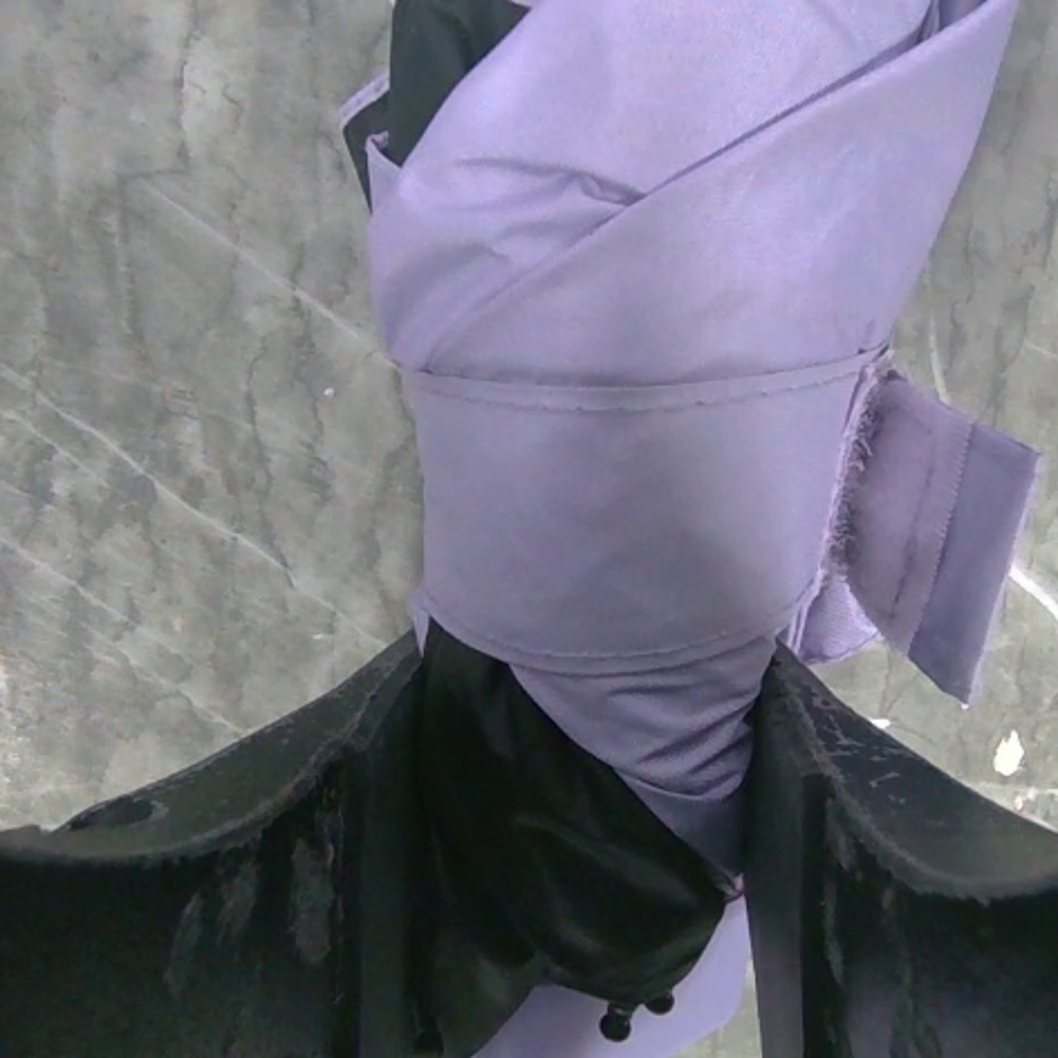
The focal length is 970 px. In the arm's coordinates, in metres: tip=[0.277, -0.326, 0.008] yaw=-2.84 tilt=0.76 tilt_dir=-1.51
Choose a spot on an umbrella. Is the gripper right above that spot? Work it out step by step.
Umbrella: pixel (657, 155)
Going straight down, the gripper lands at: (598, 639)
Error right in the picture ≈ -0.005 m (measured parallel to the ground, though from here the point appears right of the landing spot)
Error up in the picture ≈ 0.060 m
Picture right, in the arm's axes = (cos(yaw), sin(yaw)) = (cos(-2.84), sin(-2.84)) = (-0.955, -0.297)
Picture up, in the arm's axes = (-sin(yaw), cos(yaw)) = (0.297, -0.955)
Move = error right × picture right + error up × picture up = -0.005 × (-0.955, -0.297) + 0.060 × (0.297, -0.955) = (0.023, -0.056) m
New position = tip + move = (0.277, -0.326) + (0.023, -0.056) = (0.300, -0.382) m
Length of the move = √(0.023² + (-0.056)²) = 0.061 m
Lined up (within 0.02 m)? 0.061 ≥ 0.02, so no
